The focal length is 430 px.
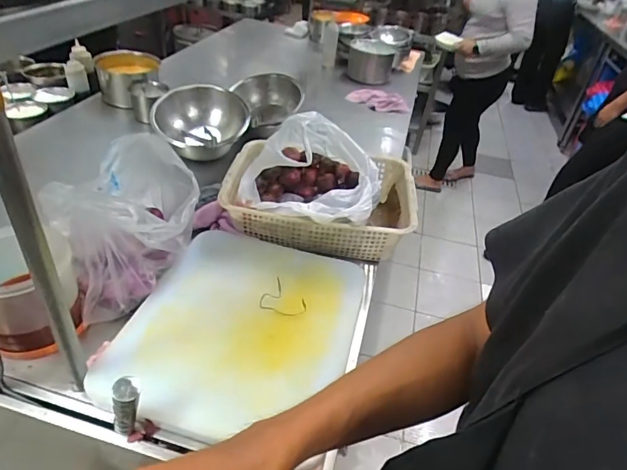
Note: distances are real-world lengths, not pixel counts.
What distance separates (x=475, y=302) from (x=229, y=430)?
66.21 inches

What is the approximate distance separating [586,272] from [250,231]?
0.656 meters

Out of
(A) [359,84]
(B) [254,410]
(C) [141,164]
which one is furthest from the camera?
(A) [359,84]

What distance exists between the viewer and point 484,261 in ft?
7.079

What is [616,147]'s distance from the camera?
1.678 m

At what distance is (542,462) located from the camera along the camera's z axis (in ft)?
0.776

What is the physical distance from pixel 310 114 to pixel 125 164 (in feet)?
1.206

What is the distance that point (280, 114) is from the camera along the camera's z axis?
3.986 feet

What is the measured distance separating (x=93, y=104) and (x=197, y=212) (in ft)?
2.454

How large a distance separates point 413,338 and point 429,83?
255.6cm

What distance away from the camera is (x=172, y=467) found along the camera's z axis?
0.854 feet

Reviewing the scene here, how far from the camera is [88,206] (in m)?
0.588

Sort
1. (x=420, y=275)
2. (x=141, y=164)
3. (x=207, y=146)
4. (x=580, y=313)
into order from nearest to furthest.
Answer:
(x=580, y=313), (x=141, y=164), (x=207, y=146), (x=420, y=275)

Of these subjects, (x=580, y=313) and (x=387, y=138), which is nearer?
(x=580, y=313)

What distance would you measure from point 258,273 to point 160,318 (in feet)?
0.617

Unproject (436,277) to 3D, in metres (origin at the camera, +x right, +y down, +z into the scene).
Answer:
(0.583, 0.203, 2.047)

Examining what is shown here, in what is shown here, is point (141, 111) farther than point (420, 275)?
No

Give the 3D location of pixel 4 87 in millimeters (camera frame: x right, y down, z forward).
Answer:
(-947, -453, 1324)

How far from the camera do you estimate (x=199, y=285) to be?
72.9cm

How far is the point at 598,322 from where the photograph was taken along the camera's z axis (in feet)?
0.742

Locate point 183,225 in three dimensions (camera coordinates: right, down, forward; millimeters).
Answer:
(-224, -16, 747)

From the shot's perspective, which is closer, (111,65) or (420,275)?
(111,65)

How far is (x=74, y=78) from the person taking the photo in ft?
4.548
